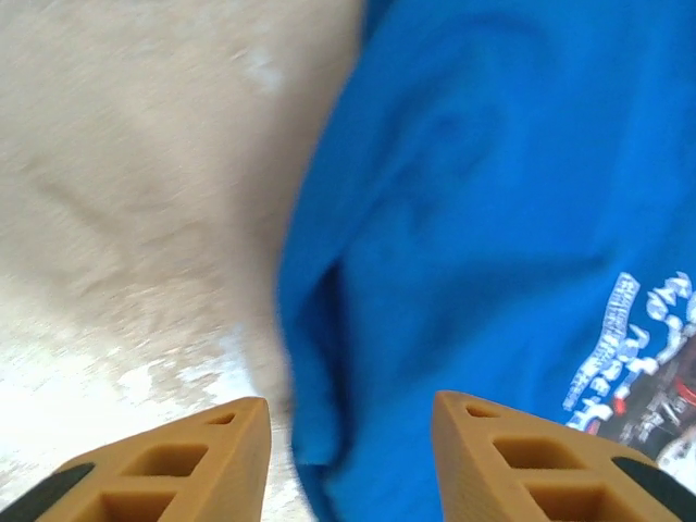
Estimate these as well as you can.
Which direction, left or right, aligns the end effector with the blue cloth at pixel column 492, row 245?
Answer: right
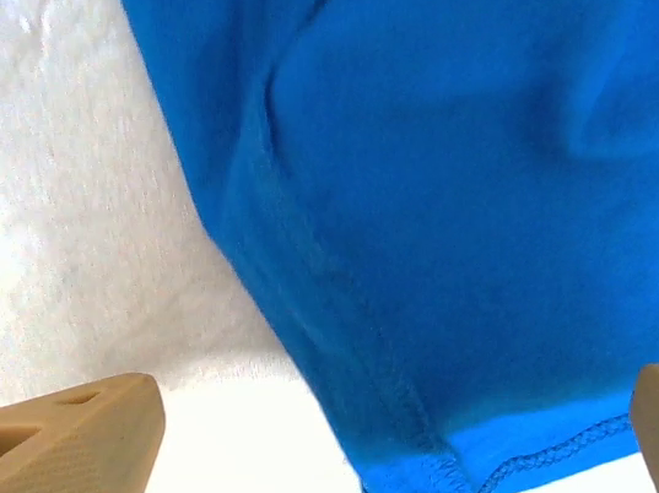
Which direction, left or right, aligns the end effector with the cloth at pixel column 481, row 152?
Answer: right
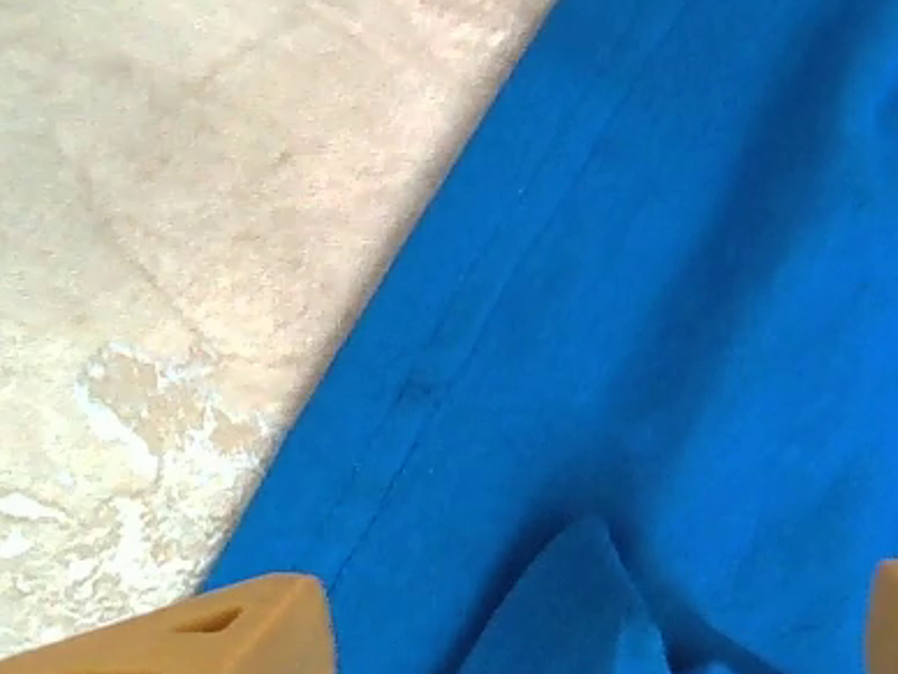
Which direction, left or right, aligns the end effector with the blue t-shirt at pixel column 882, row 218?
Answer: right
